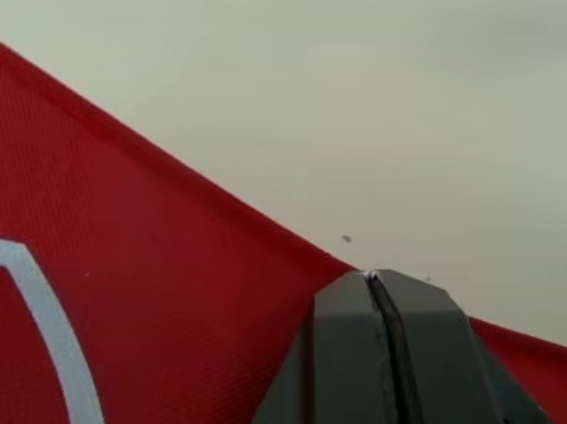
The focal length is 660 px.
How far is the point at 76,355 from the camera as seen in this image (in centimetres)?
8.4

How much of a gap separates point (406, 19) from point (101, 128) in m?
0.127

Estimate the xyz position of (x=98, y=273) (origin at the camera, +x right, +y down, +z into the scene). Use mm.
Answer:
(-26, 9, 94)

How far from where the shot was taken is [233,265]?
103 mm

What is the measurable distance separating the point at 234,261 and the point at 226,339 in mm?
14

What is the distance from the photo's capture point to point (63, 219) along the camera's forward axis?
0.321ft

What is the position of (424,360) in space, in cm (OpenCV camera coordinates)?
(1.4, 1.5, 6.7)

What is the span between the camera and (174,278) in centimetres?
9.8

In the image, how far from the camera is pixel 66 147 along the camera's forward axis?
0.106 metres

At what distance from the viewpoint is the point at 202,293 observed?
3.86 inches

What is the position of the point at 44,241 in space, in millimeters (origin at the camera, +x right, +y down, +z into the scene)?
(-34, 4, 94)

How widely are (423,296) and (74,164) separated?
0.192 feet

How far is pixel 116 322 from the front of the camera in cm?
8.9

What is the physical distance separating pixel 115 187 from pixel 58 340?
0.029 meters

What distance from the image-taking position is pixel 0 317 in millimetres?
84

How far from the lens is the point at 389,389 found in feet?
0.218

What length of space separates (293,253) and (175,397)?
33 mm
